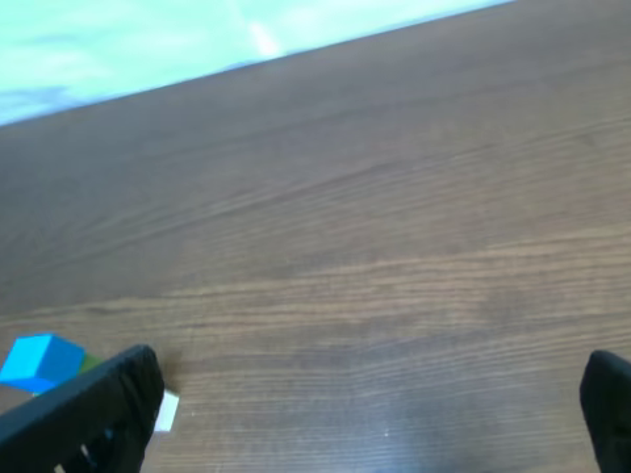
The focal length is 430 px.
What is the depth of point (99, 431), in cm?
7.9
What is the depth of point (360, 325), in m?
0.349
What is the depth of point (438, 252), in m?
0.371
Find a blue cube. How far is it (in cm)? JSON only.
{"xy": [45, 359], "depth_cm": 24.4}
